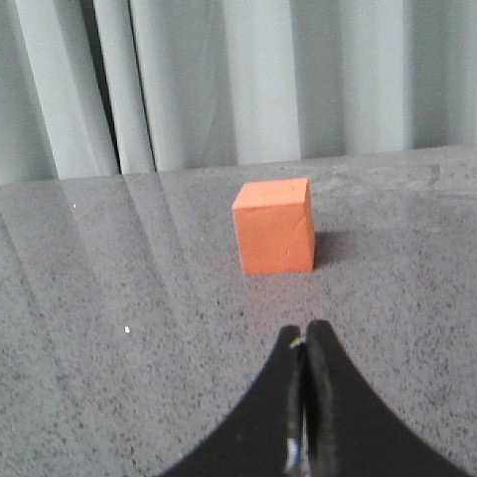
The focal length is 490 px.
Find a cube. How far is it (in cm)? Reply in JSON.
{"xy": [271, 209], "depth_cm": 38.9}
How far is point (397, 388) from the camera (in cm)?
27.1
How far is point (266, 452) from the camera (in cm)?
6.5
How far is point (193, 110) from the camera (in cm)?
73.1
